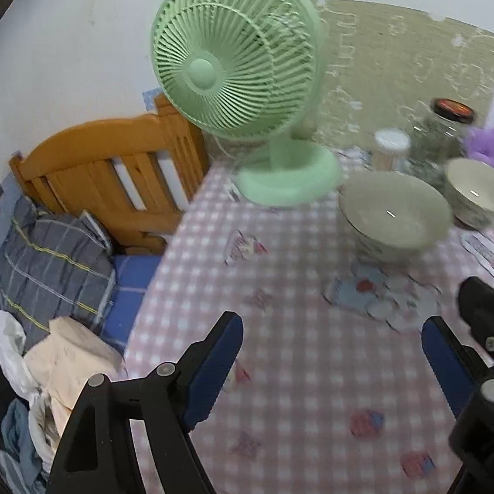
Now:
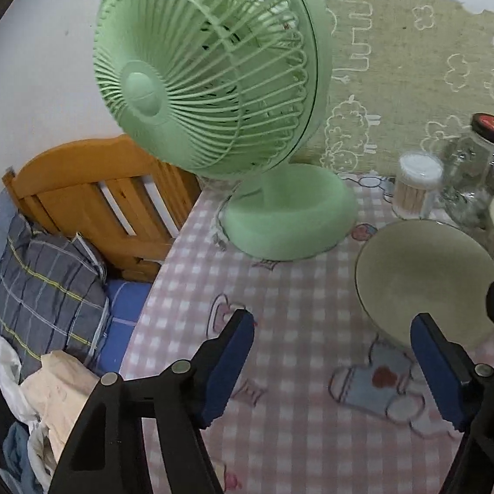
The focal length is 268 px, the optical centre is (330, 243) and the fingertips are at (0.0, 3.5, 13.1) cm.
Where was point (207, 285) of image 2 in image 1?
[224, 225]
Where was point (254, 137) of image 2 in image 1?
[277, 106]
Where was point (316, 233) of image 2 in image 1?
[311, 187]
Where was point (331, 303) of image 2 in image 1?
[322, 235]
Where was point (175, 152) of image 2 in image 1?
[217, 116]
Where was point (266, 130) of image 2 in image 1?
[285, 101]
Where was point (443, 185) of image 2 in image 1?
[410, 153]
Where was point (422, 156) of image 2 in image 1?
[393, 131]
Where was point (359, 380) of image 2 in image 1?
[346, 287]
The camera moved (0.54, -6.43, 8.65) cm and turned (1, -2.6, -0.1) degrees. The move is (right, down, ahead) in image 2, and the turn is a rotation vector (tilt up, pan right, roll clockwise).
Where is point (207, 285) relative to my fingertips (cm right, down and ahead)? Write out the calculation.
Same point in image 1: (224, 225)
Lens distortion: too large to triangulate
Estimated depth ≈ 27.4 cm
Right of the camera ≈ -13.7 cm
Down from the camera ≈ 4.6 cm
Offset = (right, down, depth) − fingertips = (-13.7, 4.6, 27.4) − (0.0, 3.5, 13.1) = (-13.7, 1.1, 14.3) cm
Would the fingertips close on that exact spot? no
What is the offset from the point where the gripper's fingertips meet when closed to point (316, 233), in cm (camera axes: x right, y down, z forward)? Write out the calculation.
Same point in image 1: (311, 187)
Lens distortion: small
Corrected for the turn = (311, 187) rotated by (-1, 2.6, 0.1) degrees = (323, 192)
Disparity in y = 192 − 233 = -41 px
Pixels from centre = 192 − 243 = -51 px
Depth = (focal length × move down − pixels from centre × move ahead) / disparity = (268 × (-6.43) − (-51) × 8.65) / (-41) = (-1723.24 − (-441.15)) / (-41) = -1282.09 / (-41) = 31.3 cm
Right of the camera = (x − centre x) × depth / focal length = (316 − 330) × 31.3 / 268 = -1.6 cm
Down from the camera = (y − centre y) × depth / focal length = (233 − 243) × 31.3 / 268 = -1.2 cm
Offset = (right, down, depth) − fingertips = (-1.6, -1.2, 31.3) − (0.0, 3.5, 13.1) = (-1.6, -4.7, 18.2) cm
Would the fingertips close on that exact spot? no
